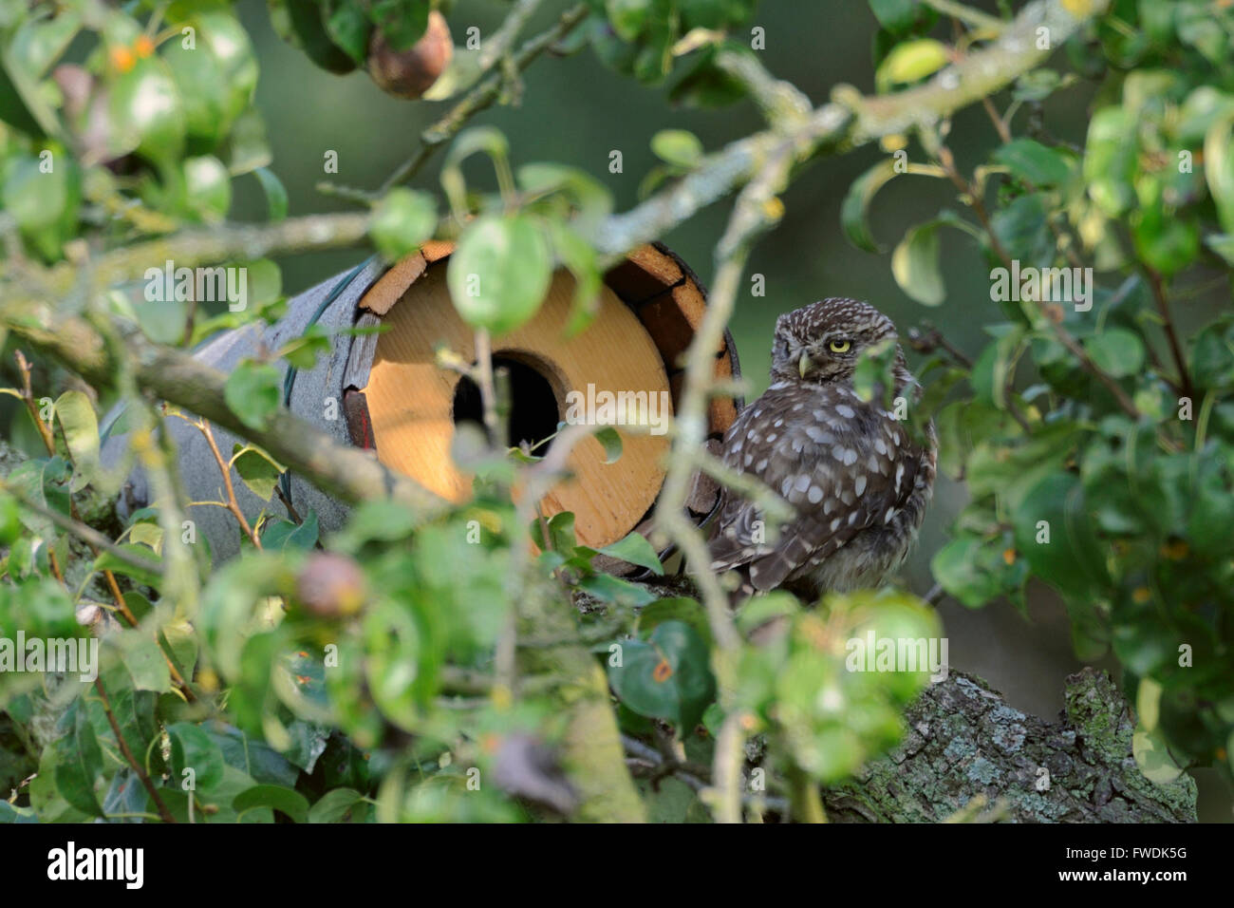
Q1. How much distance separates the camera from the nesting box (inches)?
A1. 46.5 inches

